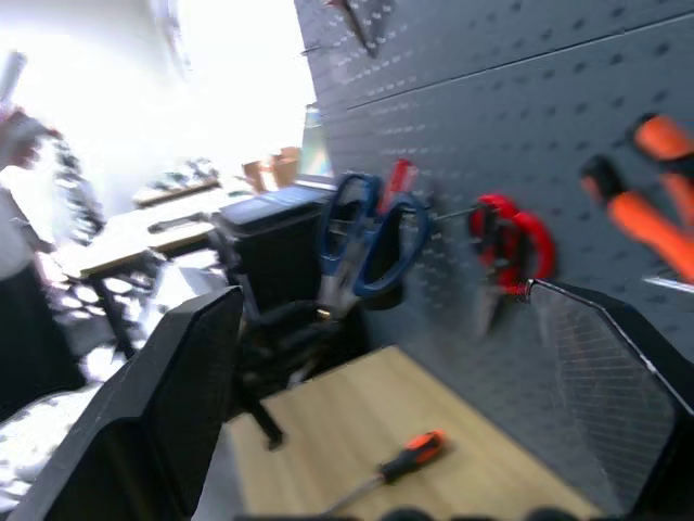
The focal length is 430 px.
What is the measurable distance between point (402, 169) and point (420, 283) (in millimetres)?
168

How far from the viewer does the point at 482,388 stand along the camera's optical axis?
19.55 inches

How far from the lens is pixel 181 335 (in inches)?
2.97

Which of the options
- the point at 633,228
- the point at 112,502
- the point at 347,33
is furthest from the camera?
the point at 347,33

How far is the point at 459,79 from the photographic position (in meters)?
0.359

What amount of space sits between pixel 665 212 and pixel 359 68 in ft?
1.242

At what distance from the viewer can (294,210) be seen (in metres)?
0.904

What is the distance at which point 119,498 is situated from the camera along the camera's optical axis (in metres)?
0.060

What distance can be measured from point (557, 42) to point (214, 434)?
0.983 ft

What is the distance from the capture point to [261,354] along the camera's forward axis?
0.868 feet

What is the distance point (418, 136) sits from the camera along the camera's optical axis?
0.444 meters

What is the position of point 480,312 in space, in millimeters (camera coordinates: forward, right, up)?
(432, 141, -50)

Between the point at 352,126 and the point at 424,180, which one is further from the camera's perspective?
the point at 352,126

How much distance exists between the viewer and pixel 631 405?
70 mm

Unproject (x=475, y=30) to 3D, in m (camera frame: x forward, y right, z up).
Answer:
(0.325, 0.103, 0.178)

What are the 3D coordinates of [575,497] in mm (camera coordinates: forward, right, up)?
(395, 218, -219)

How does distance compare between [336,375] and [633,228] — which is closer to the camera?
[633,228]

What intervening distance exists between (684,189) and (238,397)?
0.264m

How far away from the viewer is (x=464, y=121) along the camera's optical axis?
370mm

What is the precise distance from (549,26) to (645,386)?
277 millimetres

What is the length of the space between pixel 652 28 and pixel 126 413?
286mm

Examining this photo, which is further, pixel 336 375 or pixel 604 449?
pixel 336 375

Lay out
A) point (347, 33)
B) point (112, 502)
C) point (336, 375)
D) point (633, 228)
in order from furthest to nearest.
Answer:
1. point (336, 375)
2. point (347, 33)
3. point (633, 228)
4. point (112, 502)
